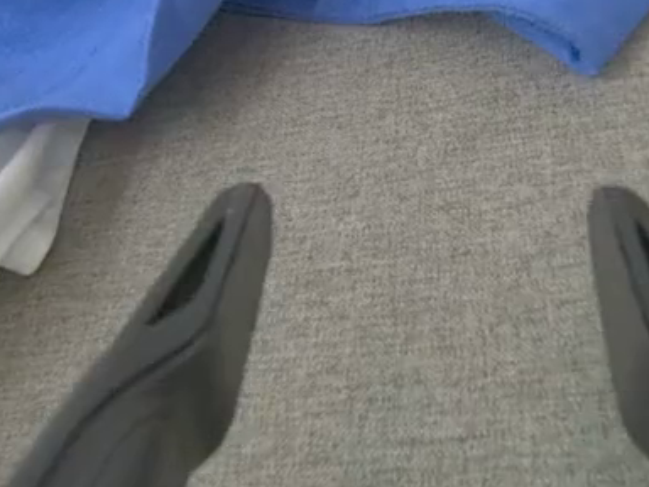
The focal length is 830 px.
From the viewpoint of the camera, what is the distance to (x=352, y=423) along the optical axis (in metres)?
0.164

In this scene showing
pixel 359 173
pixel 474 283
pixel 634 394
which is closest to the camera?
pixel 634 394

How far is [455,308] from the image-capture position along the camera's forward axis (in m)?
0.167

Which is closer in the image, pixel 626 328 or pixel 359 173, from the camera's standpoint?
pixel 626 328

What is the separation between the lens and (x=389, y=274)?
0.582 ft

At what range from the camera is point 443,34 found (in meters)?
0.211

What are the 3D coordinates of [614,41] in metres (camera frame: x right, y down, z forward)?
(0.066, -0.045, 0.180)

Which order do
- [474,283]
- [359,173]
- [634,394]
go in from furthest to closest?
[359,173] → [474,283] → [634,394]

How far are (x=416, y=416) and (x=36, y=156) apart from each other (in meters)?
0.117

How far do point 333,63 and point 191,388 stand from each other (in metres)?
0.150

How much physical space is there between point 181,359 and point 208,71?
0.166 meters

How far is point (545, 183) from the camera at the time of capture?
0.174 m

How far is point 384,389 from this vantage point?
16.5 cm

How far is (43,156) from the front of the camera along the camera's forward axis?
8.62 inches

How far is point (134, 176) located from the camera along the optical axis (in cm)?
22.5

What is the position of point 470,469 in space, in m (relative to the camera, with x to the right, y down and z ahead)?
(0.026, 0.039, 0.151)

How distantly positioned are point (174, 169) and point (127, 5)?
48mm

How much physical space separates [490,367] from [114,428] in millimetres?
95

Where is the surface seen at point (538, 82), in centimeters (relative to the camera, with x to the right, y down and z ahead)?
(5.0, -3.7, 19.0)

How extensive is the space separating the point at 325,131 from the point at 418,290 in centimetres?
5.4

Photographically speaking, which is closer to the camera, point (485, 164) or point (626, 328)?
point (626, 328)

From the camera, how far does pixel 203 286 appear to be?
9.2 centimetres
